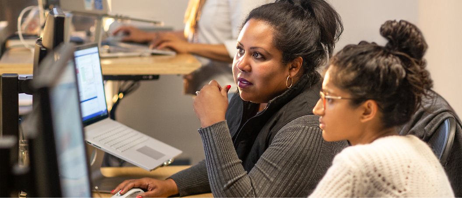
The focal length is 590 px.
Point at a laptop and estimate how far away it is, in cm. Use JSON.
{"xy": [108, 126], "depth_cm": 166.0}
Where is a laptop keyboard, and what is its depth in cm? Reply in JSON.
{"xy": [121, 138], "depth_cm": 159.6}
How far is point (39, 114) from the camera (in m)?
0.837
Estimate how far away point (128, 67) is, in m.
2.157
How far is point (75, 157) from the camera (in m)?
0.850
